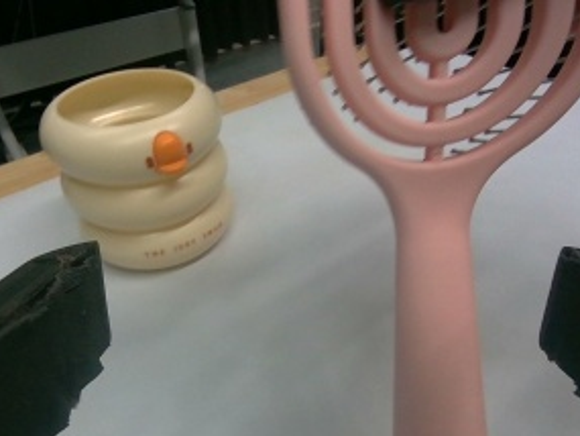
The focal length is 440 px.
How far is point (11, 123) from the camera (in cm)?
175.6
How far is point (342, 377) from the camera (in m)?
0.225
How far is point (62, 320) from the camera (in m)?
0.069
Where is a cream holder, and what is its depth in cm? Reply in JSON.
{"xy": [151, 178], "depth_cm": 23.7}
